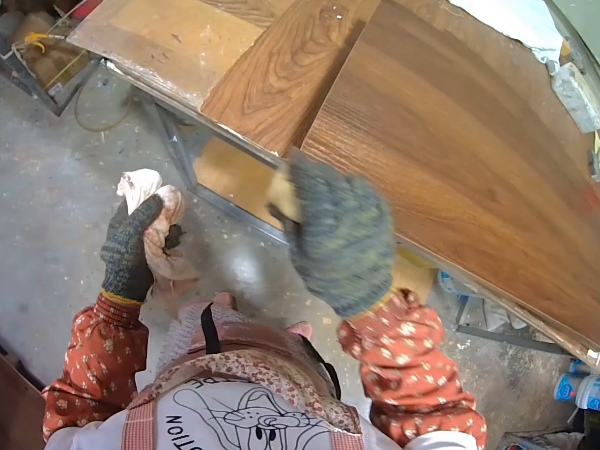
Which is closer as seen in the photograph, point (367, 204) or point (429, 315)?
point (367, 204)

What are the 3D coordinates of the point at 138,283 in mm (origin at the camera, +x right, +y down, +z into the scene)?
(-185, 67, 307)

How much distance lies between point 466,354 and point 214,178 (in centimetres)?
164.6

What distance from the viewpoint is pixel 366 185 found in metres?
0.235

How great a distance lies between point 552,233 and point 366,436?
43.0 centimetres

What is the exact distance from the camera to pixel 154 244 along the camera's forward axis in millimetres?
332

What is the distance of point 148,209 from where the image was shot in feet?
1.017

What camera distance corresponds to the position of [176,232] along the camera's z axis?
0.360 m

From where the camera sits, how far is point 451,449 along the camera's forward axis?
193 millimetres

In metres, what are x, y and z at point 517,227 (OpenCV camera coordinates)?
(0.310, 0.006, 0.350)

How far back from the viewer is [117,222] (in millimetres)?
309

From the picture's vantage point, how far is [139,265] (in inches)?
11.95

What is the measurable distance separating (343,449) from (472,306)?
1608mm

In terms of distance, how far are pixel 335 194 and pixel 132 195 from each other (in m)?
0.251

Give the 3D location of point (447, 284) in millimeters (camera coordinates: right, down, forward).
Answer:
(729, 302, 1359)

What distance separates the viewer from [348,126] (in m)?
0.306

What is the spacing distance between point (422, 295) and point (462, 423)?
1295 mm

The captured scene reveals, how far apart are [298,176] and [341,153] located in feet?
0.316

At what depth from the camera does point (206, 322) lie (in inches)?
17.85
